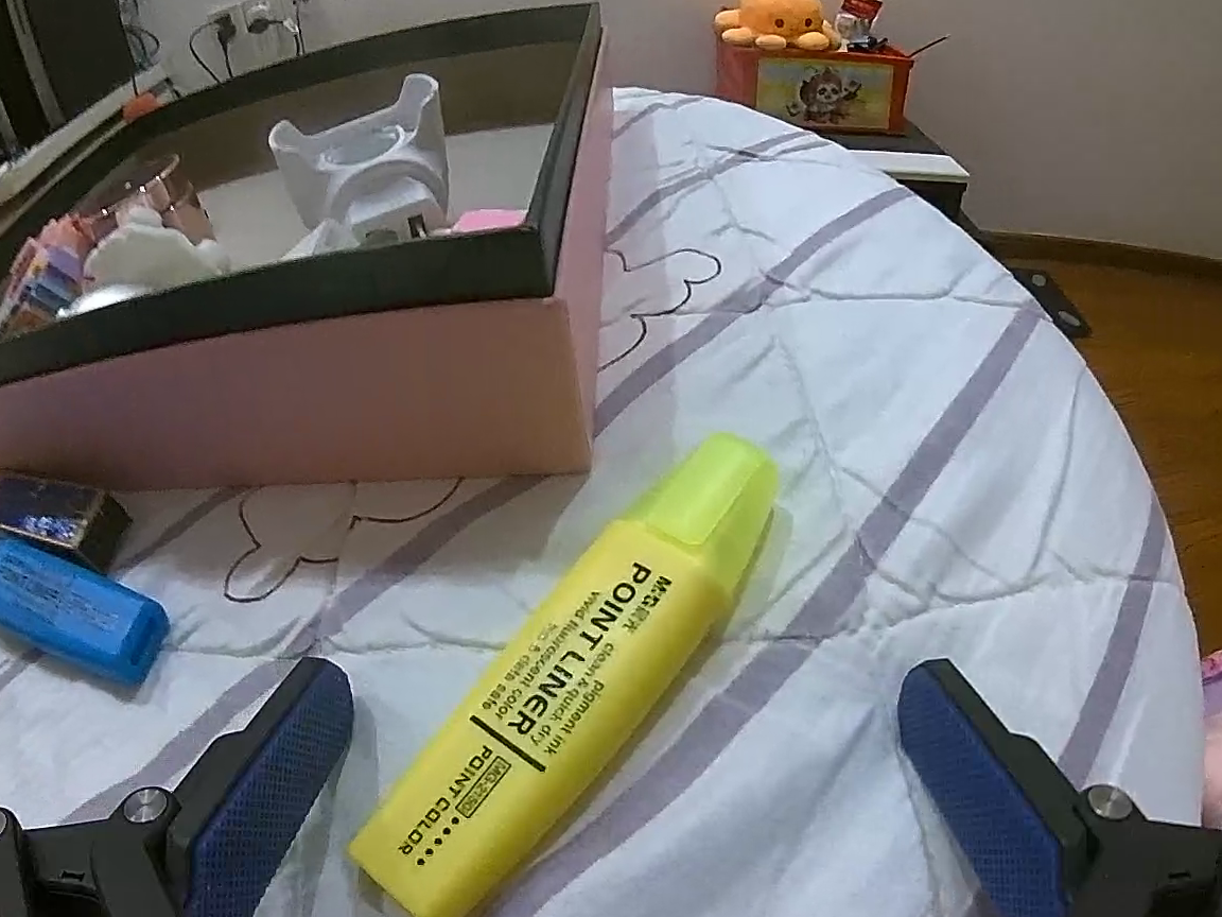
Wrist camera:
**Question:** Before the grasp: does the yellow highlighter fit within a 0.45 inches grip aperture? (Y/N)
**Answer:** N.

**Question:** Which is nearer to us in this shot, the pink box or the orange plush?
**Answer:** The pink box.

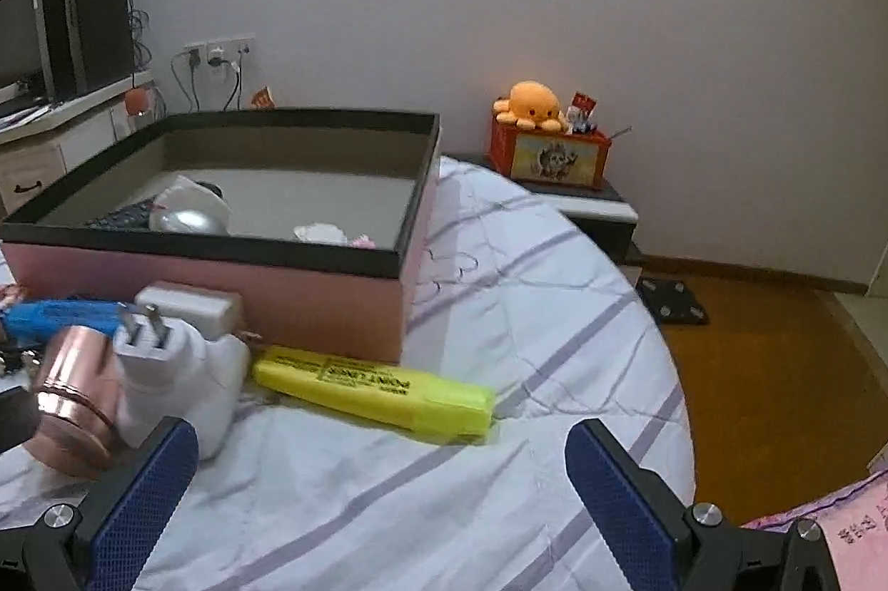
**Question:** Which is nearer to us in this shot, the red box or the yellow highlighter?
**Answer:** The yellow highlighter.

